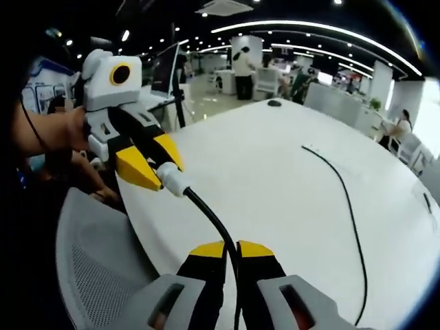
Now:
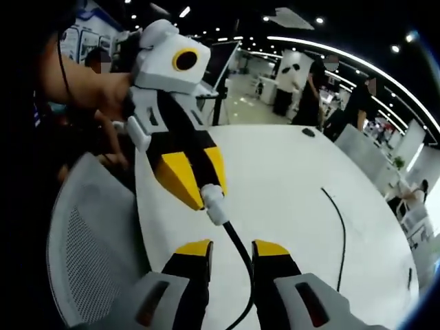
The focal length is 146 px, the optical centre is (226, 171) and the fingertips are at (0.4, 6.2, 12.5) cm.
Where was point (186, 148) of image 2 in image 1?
[138, 142]
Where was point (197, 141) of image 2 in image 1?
[147, 135]
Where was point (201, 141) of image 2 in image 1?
[151, 133]
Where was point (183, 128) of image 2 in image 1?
[133, 128]
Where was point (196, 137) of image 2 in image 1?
[146, 132]
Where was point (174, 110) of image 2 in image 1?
[123, 118]
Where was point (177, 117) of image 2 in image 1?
[126, 122]
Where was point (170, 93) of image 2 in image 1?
[118, 106]
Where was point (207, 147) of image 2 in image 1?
[157, 136]
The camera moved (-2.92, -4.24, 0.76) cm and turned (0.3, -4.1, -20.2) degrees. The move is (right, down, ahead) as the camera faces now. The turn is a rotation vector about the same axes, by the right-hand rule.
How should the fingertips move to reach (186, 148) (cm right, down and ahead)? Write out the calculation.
Same point in image 1: (138, 142)
Lens distortion: too large to triangulate
Depth ≈ 13.4 cm
Right of the camera ≈ -3.8 cm
Down from the camera ≈ -2.2 cm
From the fingertips = (right, down, depth) − fingertips = (-3.8, -2.2, 13.4) − (0.4, 6.2, 12.5) = (-4.2, -8.4, 0.9) cm
Is that point where the fingertips would close? no
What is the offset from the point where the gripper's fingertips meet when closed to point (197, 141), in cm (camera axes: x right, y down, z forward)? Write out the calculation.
Same point in image 1: (147, 135)
Lens distortion: too large to triangulate
Depth ≈ 13.1 cm
Right of the camera = (x − centre x) × depth / focal length = (197 − 226) × 13.1 / 146 = -2.6 cm
Down from the camera = (y − centre y) × depth / focal length = (141 − 171) × 13.1 / 146 = -2.7 cm
From the fingertips = (right, down, depth) − fingertips = (-2.6, -2.7, 13.1) − (0.4, 6.2, 12.5) = (-3.0, -8.9, 0.6) cm
Is that point where the fingertips would close? no
